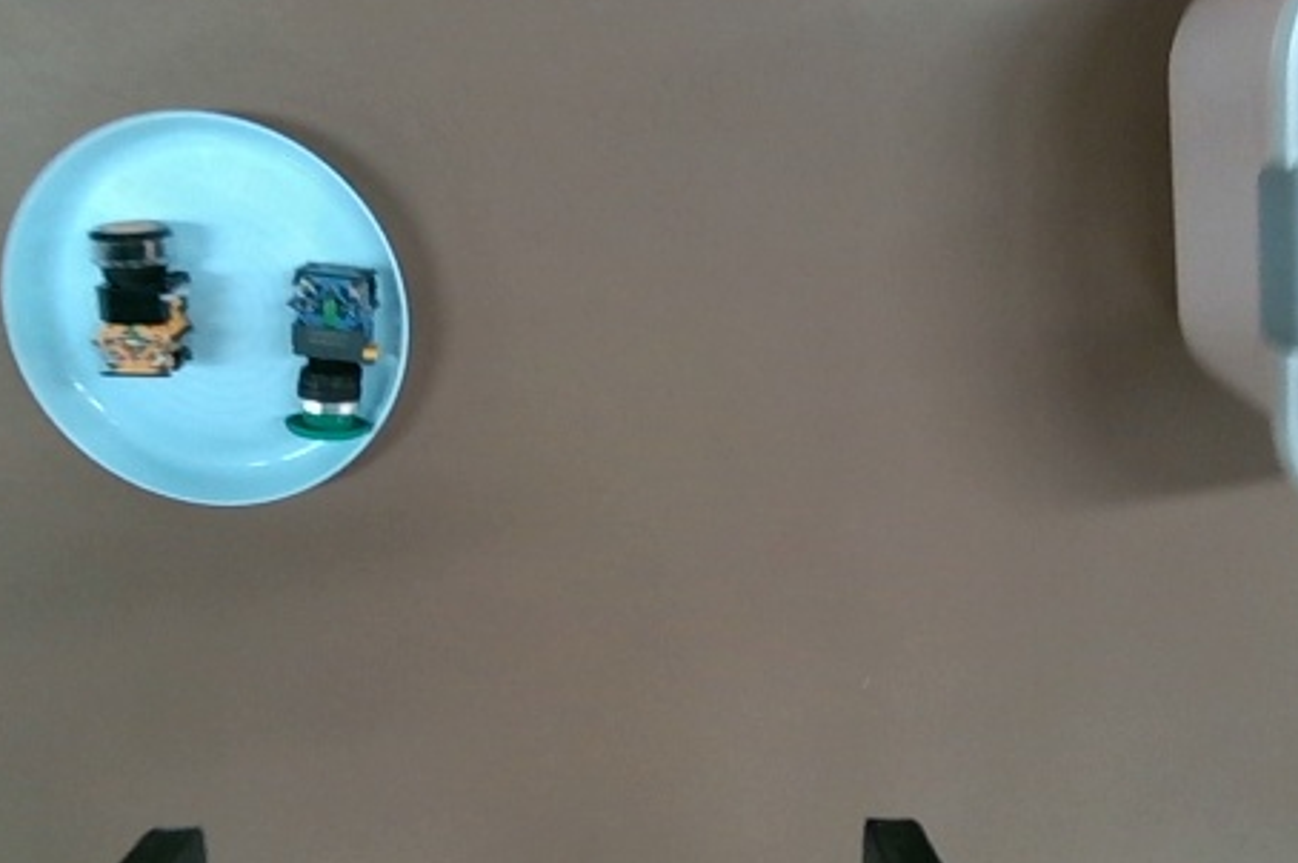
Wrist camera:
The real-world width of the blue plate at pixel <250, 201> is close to 18.3 cm.
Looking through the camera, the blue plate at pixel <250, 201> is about 50.5 cm away.
